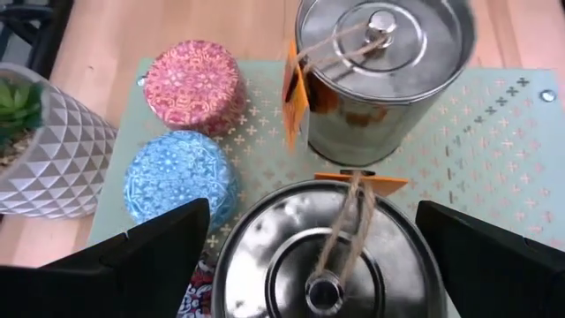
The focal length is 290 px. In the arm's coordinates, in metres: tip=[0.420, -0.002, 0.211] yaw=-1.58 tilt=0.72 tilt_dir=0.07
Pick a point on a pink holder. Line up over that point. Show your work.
Pink holder: at (194, 84)
Spot straight below the gripper: (311, 211)
Gap right in the image ≈ -0.070 m
Gap up in the image ≈ 0.089 m
Image right, in the arm's axes = (cos(yaw), sin(yaw)) = (cos(-1.58), sin(-1.58)) = (-0.009, -1.000)
Image up, in the arm's axes = (-sin(yaw), cos(yaw)) = (1.000, -0.009)
Move = gap right · image right + gap up · image up = -0.070 · (-0.009, -1.000) + 0.089 · (1.000, -0.009) = (0.090, 0.069) m
Goal = tip + move = (0.420, -0.002) + (0.090, 0.069) = (0.510, 0.067) m
Distance to move = √(0.090² + 0.069²) = 0.113 m
Lined up already (within 0.02 m)? 0.113 ≥ 0.02, so no
